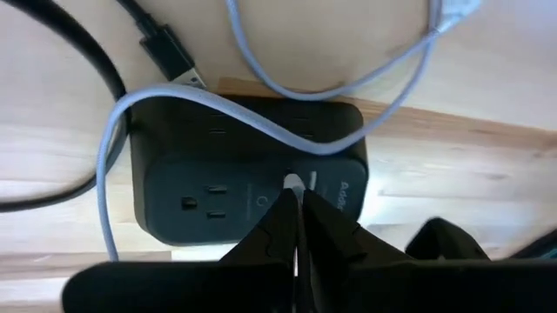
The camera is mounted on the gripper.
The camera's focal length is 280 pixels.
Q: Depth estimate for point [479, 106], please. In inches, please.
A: 7.9 in
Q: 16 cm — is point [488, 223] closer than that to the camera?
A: no
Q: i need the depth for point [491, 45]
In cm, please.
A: 16.6 cm
